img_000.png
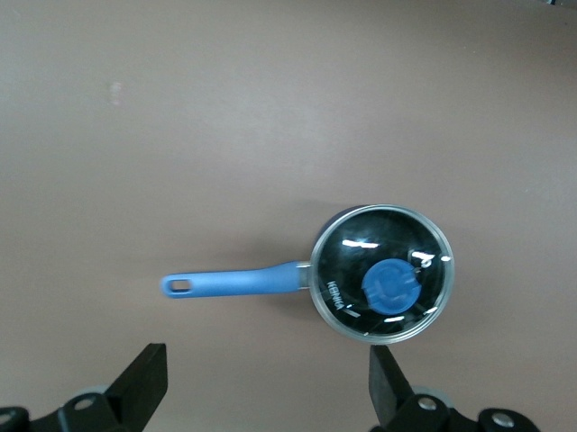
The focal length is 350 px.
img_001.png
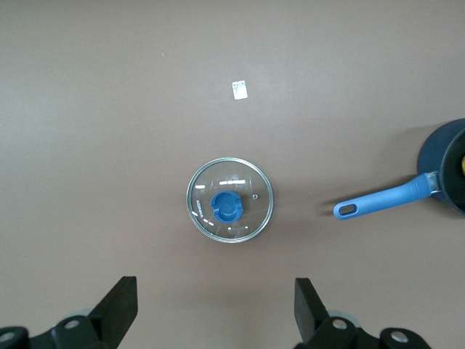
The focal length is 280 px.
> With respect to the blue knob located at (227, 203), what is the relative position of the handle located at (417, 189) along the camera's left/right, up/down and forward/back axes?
Right: 299 mm; up: 30 mm; back: 86 mm
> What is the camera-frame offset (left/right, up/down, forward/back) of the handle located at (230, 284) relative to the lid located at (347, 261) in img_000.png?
Left: 139 mm; down: 28 mm; forward: 1 mm
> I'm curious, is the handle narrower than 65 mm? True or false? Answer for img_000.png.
True
